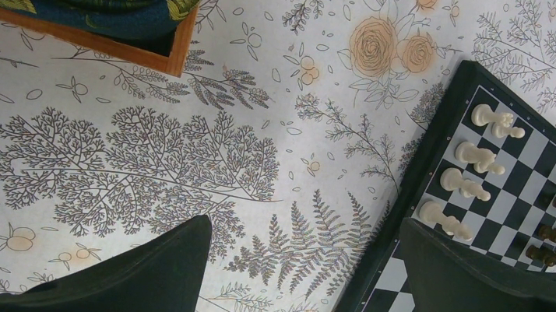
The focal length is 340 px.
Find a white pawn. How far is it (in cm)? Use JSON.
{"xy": [453, 181], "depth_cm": 28.0}
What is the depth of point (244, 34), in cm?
19.5
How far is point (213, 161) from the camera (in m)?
0.21
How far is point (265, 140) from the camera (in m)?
0.22
